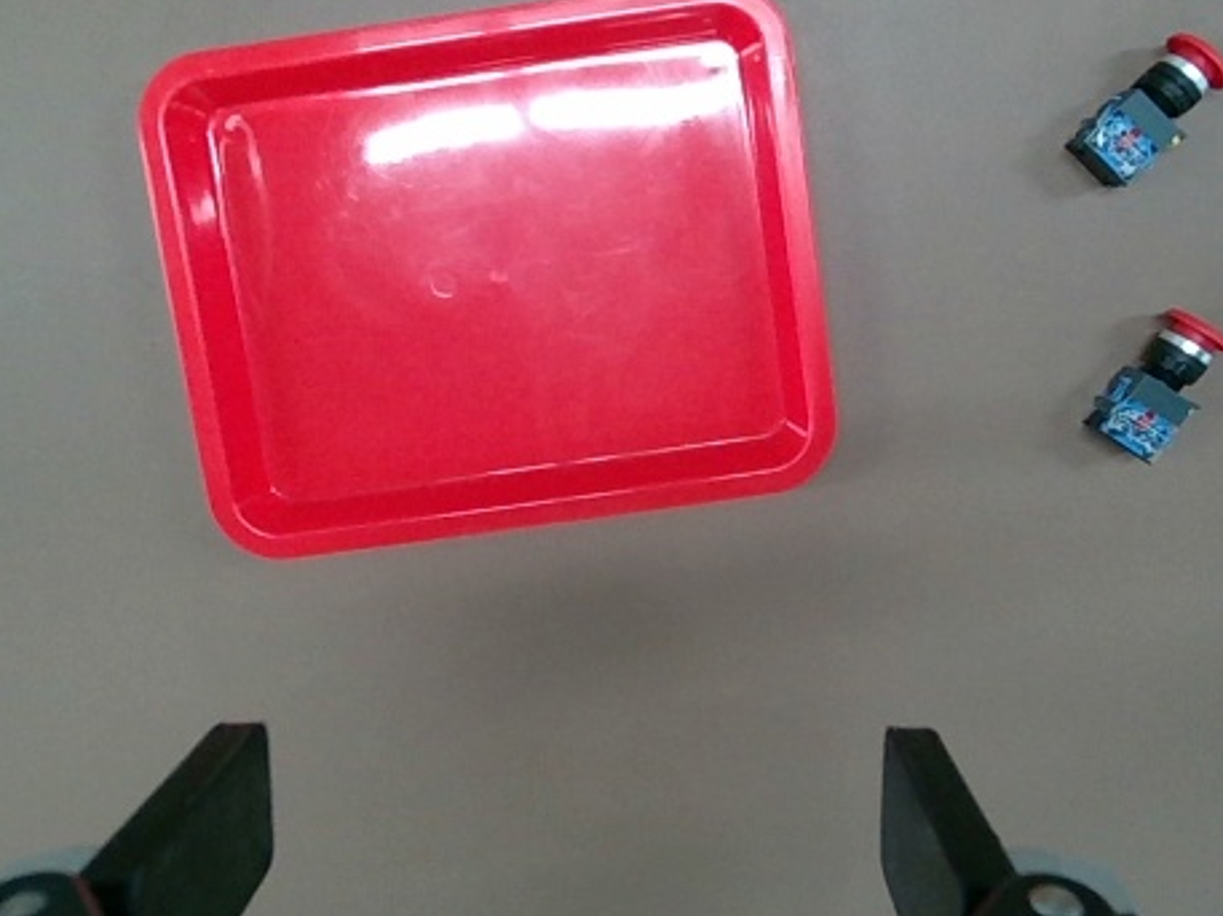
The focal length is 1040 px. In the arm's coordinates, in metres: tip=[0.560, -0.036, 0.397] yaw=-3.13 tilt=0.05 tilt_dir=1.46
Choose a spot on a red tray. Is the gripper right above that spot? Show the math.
Red tray: pixel (477, 17)
Going straight down, the gripper lands at: (631, 370)
Gap right in the picture: about -0.072 m
Gap up in the picture: about 0.182 m
Picture right, in the arm's axes = (cos(yaw), sin(yaw)) = (cos(-3.13), sin(-3.13)) = (-1.000, -0.012)
Picture up, in the arm's axes = (-sin(yaw), cos(yaw)) = (0.012, -1.000)
Move = gap right * picture right + gap up * picture up = -0.072 * (-1.000, -0.012) + 0.182 * (0.012, -1.000) = (0.074, -0.181) m
New position = tip + move = (0.560, -0.036) + (0.074, -0.181) = (0.634, -0.217) m
Distance to move = sqrt(0.074^2 + (-0.181)^2) = 0.196 m
Lined up (within 0.02 m)? 0.196 >= 0.02, so no
